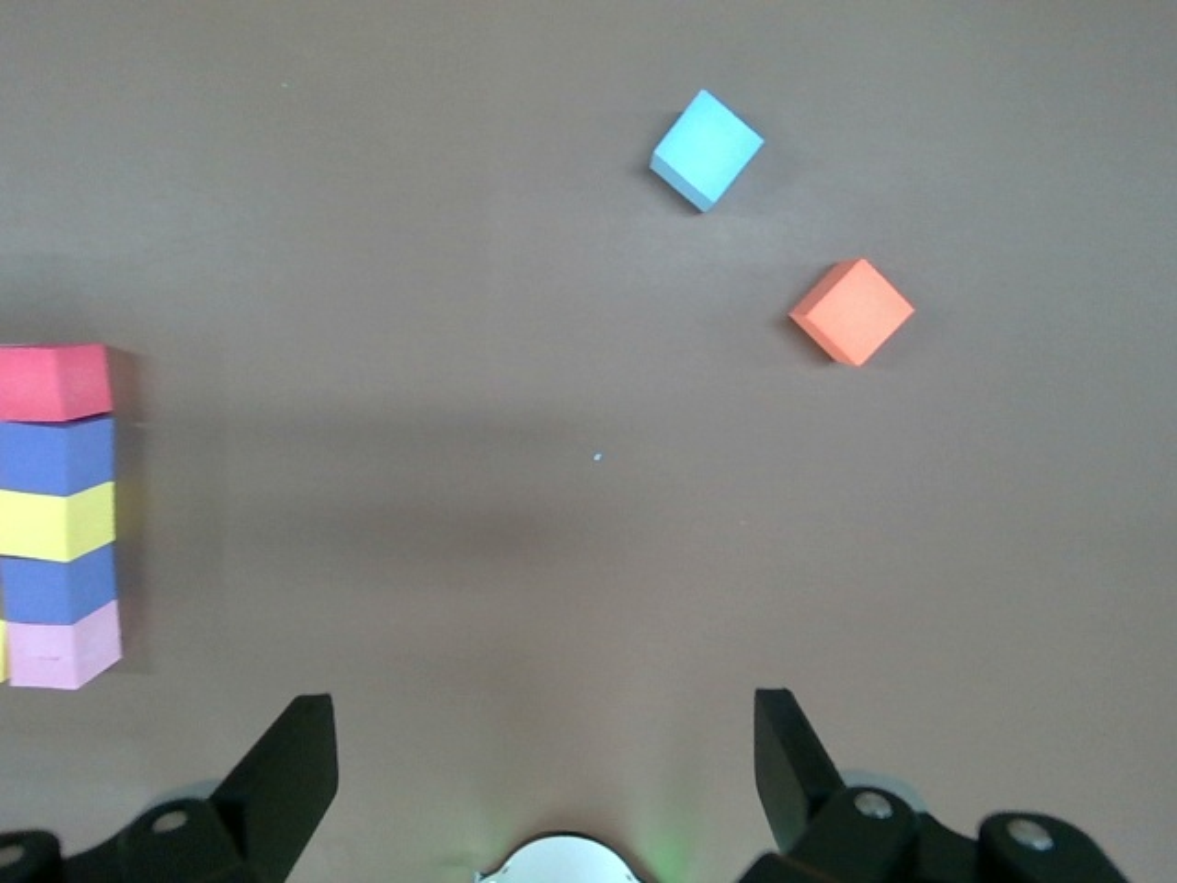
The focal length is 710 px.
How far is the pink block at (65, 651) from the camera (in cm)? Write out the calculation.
Real span ≈ 5.9 cm
Edge pixels: (60, 625), (73, 688)
Span in pixels = √((73 − 60)² + (688 − 625)²) = 64 px
Distance = focal length × real span / span in pixels = 710 × 5.9 / 64 = 65.5 cm
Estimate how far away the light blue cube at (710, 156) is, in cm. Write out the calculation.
Real span ≈ 6.0 cm
Edge pixels: (673, 127), (735, 176)
Span in pixels = √((735 − 673)² + (176 − 127)²) = 79 px
Distance = focal length × real span / span in pixels = 710 × 6.0 / 79 = 53.9 cm
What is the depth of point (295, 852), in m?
0.13
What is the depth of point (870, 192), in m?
0.59
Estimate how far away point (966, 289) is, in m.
0.60
